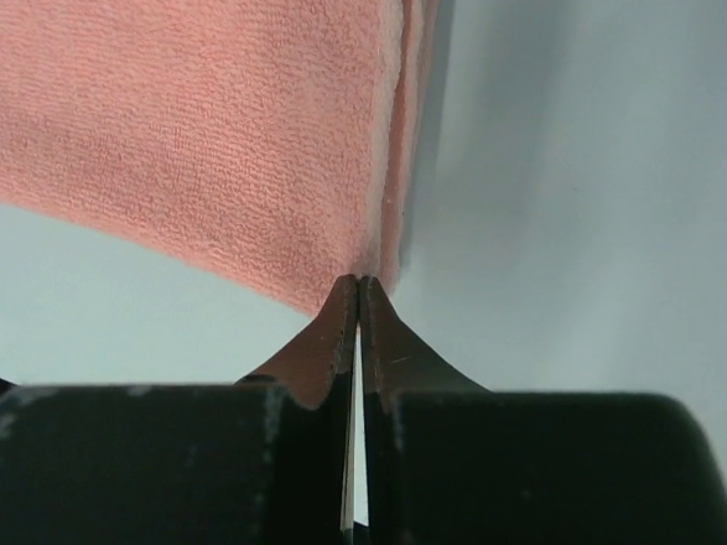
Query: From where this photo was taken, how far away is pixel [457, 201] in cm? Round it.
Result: 19
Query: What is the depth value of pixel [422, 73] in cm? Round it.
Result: 17
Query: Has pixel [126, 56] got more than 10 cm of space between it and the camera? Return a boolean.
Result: True
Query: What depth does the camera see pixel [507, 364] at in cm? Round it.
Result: 21
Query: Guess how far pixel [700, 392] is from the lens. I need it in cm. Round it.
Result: 18
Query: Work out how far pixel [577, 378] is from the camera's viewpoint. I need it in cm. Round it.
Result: 20
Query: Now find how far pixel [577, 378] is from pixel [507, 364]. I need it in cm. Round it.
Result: 3
